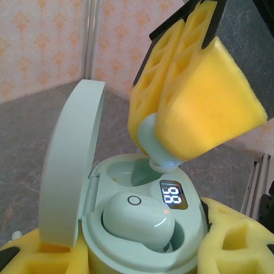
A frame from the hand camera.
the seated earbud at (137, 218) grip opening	1.3 centimeters
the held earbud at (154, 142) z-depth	8.2 centimeters
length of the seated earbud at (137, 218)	2.1 centimeters
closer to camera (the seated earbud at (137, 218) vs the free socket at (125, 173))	the seated earbud
